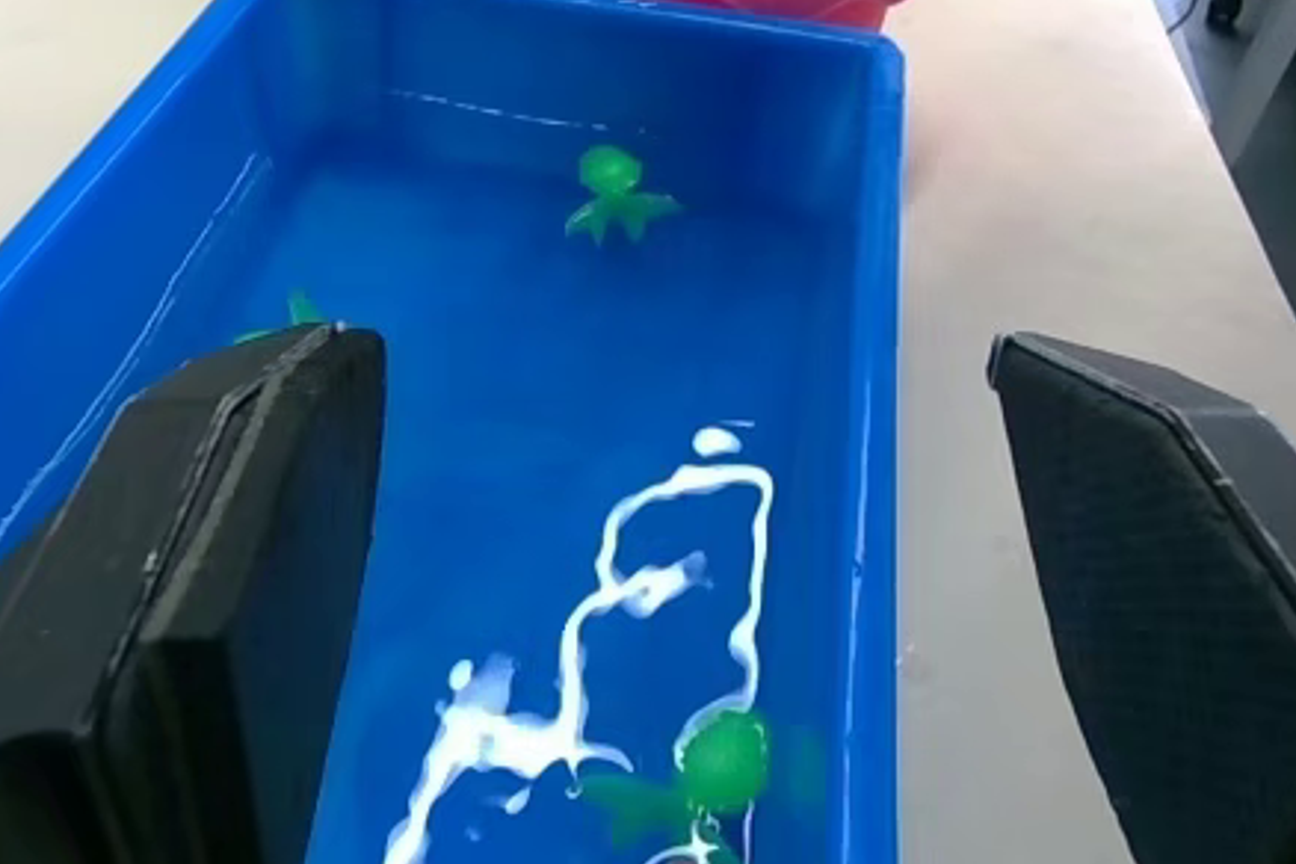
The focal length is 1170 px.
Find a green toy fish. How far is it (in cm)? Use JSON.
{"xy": [611, 173], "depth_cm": 36.2}
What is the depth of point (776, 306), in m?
0.345
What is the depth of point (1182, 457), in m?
0.071
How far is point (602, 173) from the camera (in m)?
0.363
